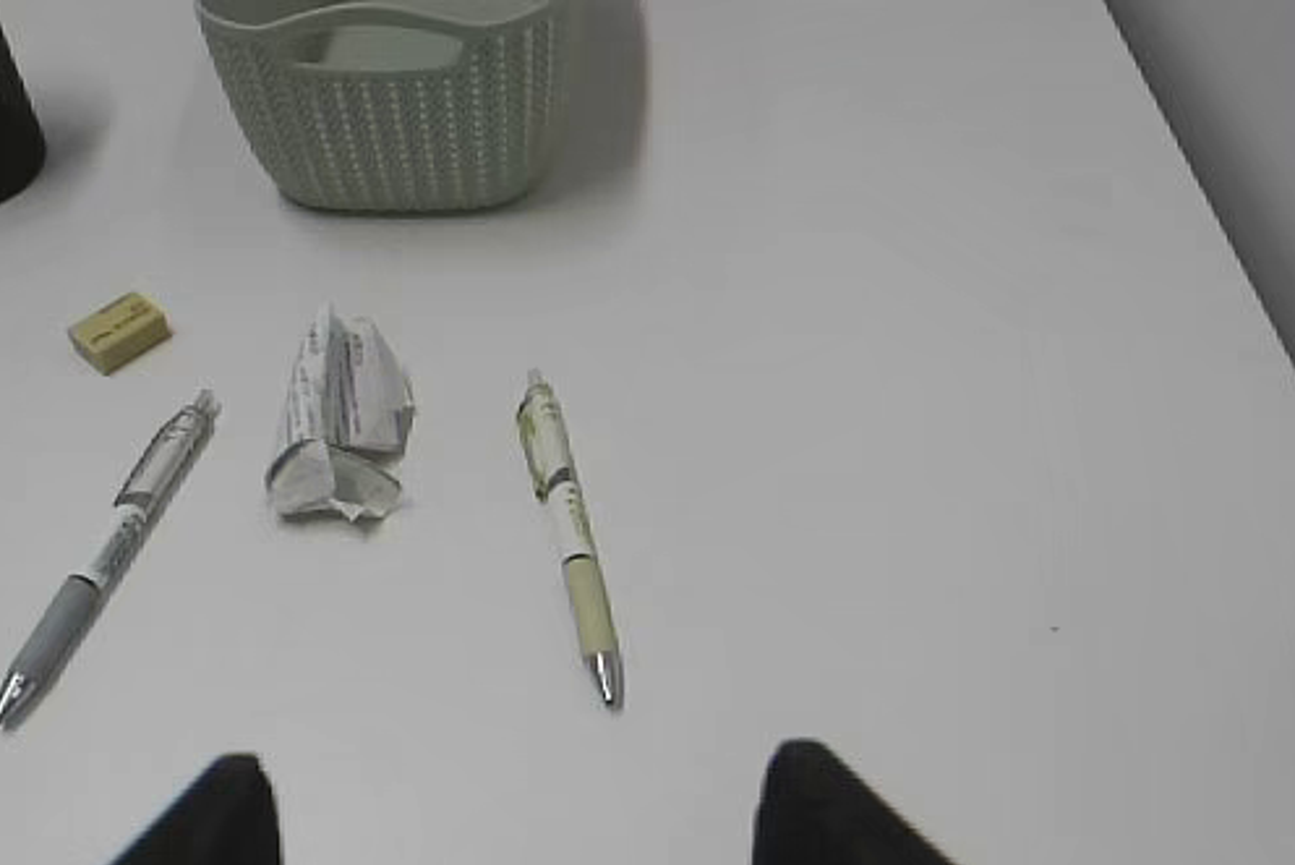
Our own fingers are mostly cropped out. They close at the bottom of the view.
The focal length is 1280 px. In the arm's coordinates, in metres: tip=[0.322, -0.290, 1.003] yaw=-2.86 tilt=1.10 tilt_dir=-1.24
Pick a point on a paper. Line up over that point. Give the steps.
Paper: pixel (335, 419)
Where the gripper would land: below the picture
Error right in the picture ≈ -0.075 m
Error up in the picture ≈ 0.259 m
Picture right, in the arm's axes = (cos(yaw), sin(yaw)) = (cos(-2.86), sin(-2.86)) = (-0.961, -0.278)
Picture up, in the arm's axes = (-sin(yaw), cos(yaw)) = (0.278, -0.961)
Move = error right × picture right + error up × picture up = -0.075 × (-0.961, -0.278) + 0.259 × (0.278, -0.961) = (0.144, -0.228) m
Goal = tip + move = (0.322, -0.290) + (0.144, -0.228) = (0.466, -0.518) m
Length of the move = √(0.144² + (-0.228)²) = 0.270 m
Lined up already (within 0.02 m)? 0.270 ≥ 0.02, so no
